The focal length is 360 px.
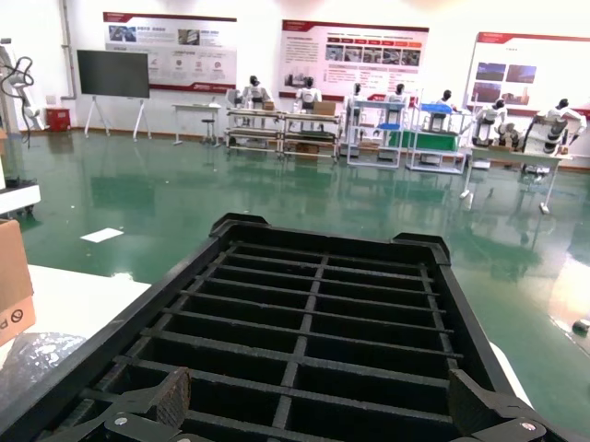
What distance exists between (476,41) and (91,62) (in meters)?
6.436

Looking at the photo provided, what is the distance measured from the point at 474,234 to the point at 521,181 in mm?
3032

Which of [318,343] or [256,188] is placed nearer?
[318,343]

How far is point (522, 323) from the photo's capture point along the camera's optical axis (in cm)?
199.9

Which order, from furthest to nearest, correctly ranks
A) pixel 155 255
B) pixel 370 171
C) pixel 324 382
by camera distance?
pixel 370 171
pixel 155 255
pixel 324 382

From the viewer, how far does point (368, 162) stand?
5.747 metres

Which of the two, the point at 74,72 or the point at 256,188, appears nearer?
the point at 256,188

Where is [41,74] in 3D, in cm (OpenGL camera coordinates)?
(-444.0, 260.4, -621.5)

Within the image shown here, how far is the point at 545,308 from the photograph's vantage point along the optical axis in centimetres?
217.9

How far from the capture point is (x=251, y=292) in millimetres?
437

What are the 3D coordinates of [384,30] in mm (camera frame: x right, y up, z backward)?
(1386, 3041, -5653)

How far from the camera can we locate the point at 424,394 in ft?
0.988

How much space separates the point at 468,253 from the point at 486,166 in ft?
13.024

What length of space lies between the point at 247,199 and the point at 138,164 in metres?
2.081

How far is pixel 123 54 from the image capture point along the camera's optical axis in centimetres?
623.8

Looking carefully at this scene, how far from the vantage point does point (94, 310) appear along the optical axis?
587mm

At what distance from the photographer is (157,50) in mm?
6262

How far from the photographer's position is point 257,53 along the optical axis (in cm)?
606.6

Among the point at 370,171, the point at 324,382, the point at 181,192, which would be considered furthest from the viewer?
the point at 370,171

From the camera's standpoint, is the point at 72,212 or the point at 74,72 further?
the point at 74,72

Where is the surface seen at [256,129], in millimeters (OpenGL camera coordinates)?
(-658, 1542, -5916)

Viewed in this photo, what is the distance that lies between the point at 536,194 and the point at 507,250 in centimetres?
249.6

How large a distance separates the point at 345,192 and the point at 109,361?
4.031m
